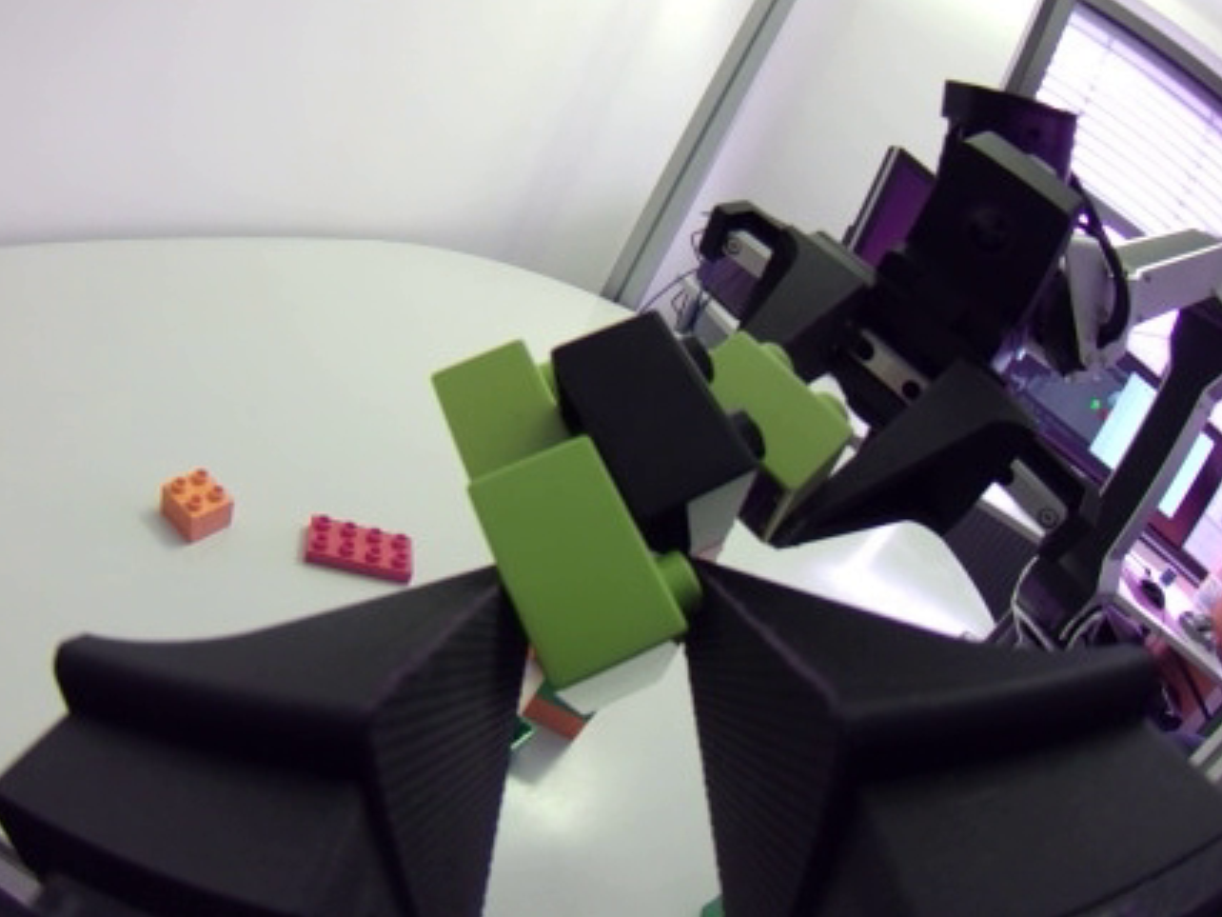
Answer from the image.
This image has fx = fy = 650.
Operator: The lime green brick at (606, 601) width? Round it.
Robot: Just about 2 centimetres.
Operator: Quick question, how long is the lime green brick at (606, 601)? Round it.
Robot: That's around 3 centimetres.
